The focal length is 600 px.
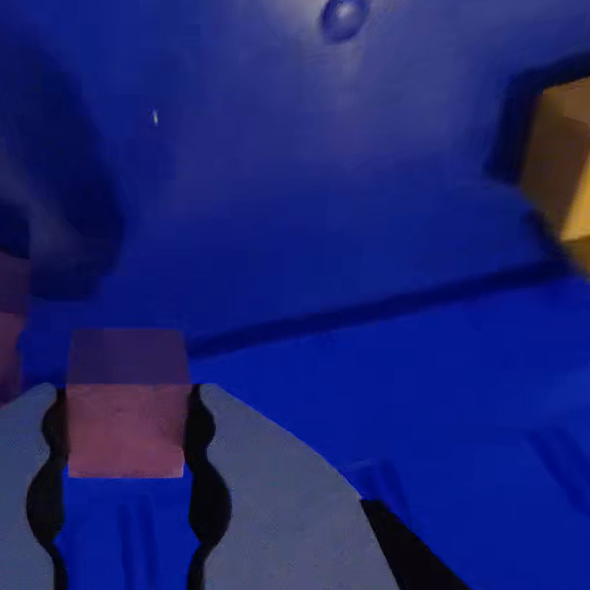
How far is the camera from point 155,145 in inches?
6.02

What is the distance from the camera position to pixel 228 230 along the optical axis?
174 millimetres

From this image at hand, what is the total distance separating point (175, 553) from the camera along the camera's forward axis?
152 millimetres

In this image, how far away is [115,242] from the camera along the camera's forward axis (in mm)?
164

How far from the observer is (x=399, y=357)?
0.658 feet

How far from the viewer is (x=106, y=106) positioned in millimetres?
143

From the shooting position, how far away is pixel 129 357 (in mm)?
124

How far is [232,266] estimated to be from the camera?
0.18m

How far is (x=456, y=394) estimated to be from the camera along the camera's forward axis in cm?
19.2
